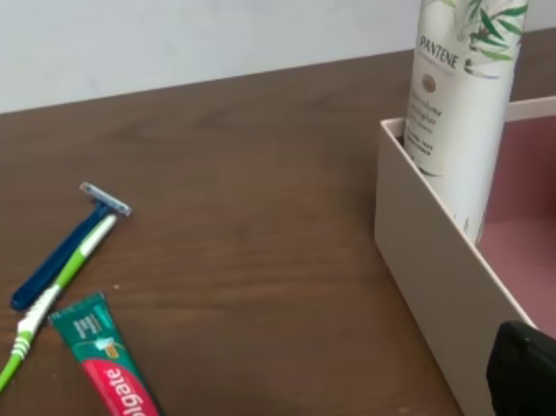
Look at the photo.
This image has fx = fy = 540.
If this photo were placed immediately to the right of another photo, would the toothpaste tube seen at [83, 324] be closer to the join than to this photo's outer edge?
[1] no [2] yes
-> [2]
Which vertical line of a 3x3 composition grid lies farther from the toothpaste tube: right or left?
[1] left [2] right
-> [2]
